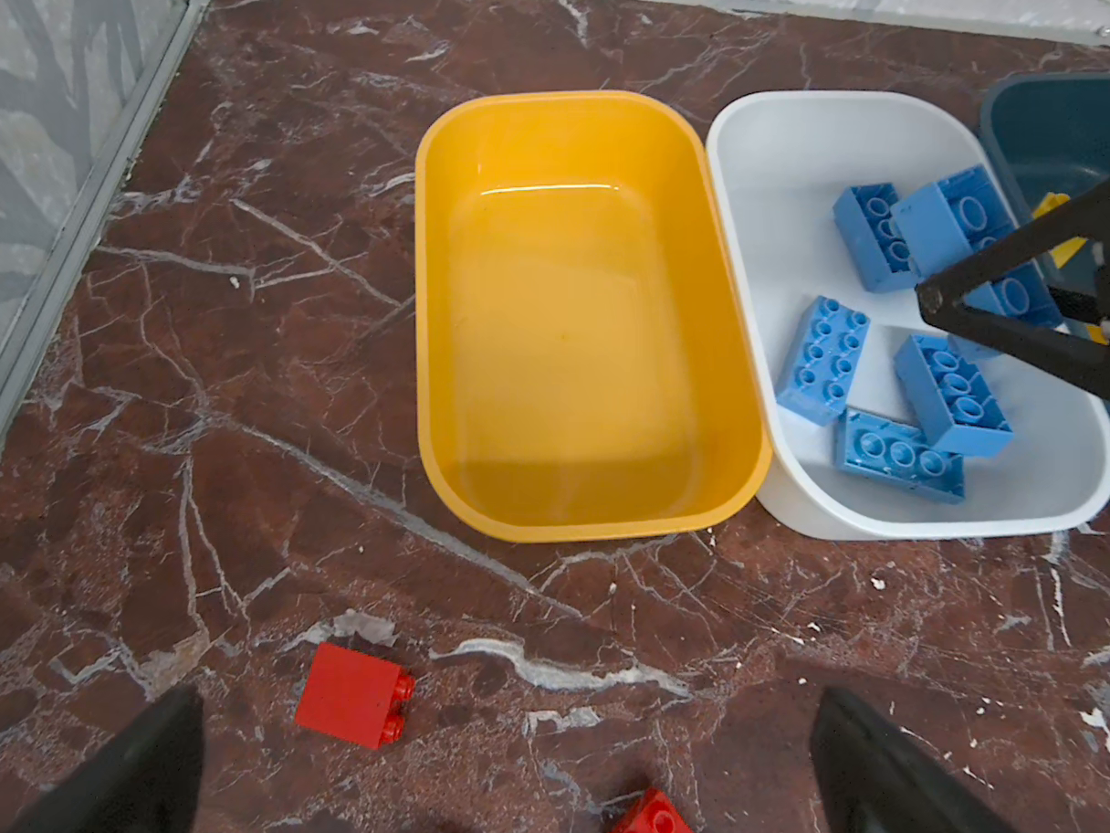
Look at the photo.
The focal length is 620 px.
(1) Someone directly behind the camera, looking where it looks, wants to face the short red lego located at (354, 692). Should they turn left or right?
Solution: Left
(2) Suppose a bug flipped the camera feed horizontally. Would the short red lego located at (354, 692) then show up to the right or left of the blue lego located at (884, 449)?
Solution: Right
